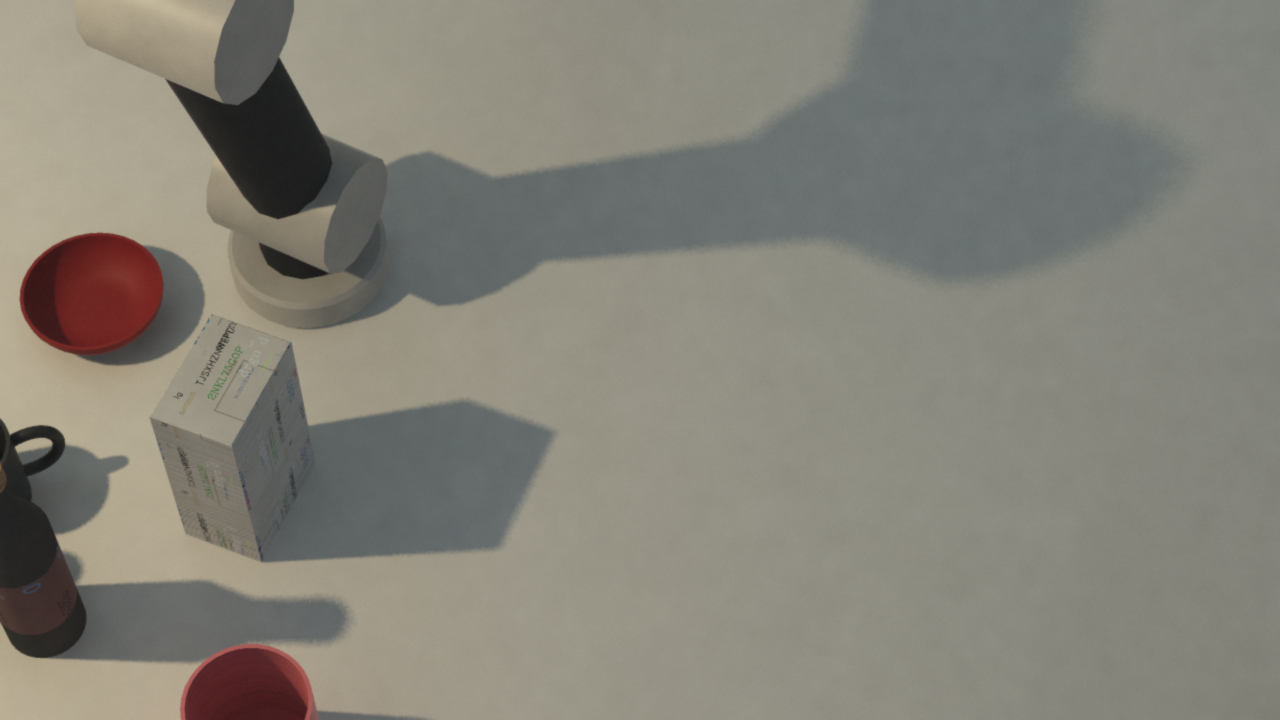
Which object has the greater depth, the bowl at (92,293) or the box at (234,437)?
the bowl
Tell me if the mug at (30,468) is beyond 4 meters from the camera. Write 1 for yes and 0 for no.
0
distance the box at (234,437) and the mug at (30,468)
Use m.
roughly 0.25 meters
